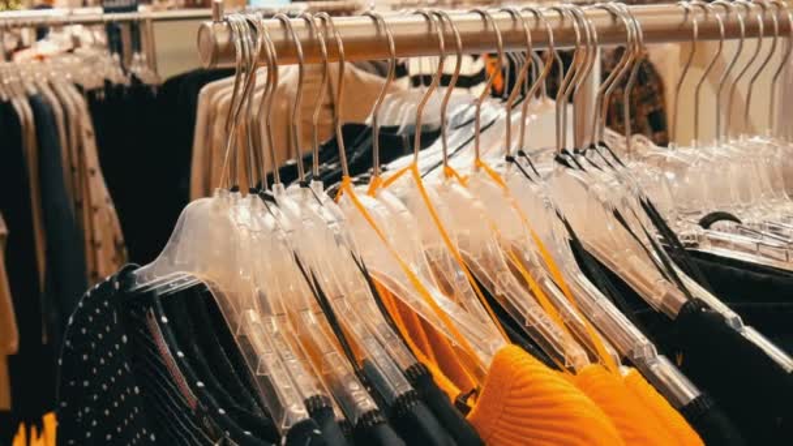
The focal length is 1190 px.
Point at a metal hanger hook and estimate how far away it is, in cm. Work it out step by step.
Location: (384, 90)
Edges: (374, 178), (381, 16)
Apparent span = √((381 - 374)² + (178 - 16)²) = 162 px
Physical span ≈ 10.9 cm
Depth = focal length · physical span / apparent span = 1190 · 10.9 / 162 = 80.1 cm
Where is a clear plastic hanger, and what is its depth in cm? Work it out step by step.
Location: (230, 266)
Edges: (230, 16), (281, 431)
Apparent span = √((281 - 230)² + (431 - 16)²) = 418 px
Physical span ≈ 27.1 cm
Depth = focal length · physical span / apparent span = 1190 · 27.1 / 418 = 77.2 cm
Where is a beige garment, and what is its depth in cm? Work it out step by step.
Location: (279, 119)
Edges: (193, 150), (402, 88)
Apparent span = √((402 - 193)² + (150 - 88)²) = 218 px
Physical span ≈ 25.9 cm
Depth = focal length · physical span / apparent span = 1190 · 25.9 / 218 = 141.4 cm
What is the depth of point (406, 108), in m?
1.249
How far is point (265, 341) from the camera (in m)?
0.732
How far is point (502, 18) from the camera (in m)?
0.828
